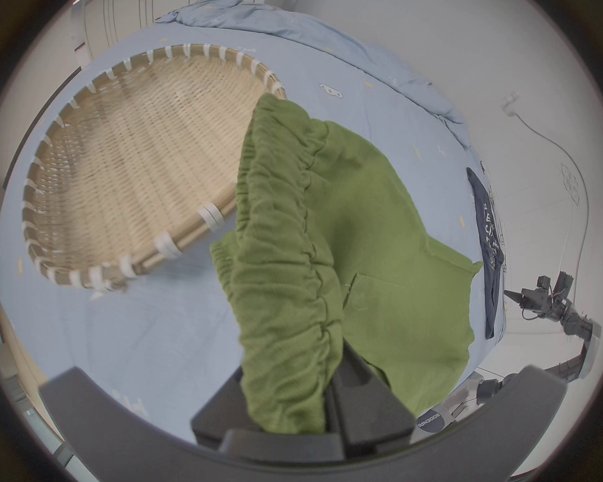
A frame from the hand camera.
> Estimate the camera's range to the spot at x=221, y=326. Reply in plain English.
The camera is 130 millimetres from the spot at x=221, y=326.
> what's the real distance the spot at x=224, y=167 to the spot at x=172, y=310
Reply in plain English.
Close to 148 millimetres.
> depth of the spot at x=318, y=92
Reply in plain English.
Depth: 239 millimetres.
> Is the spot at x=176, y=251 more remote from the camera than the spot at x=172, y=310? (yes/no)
No
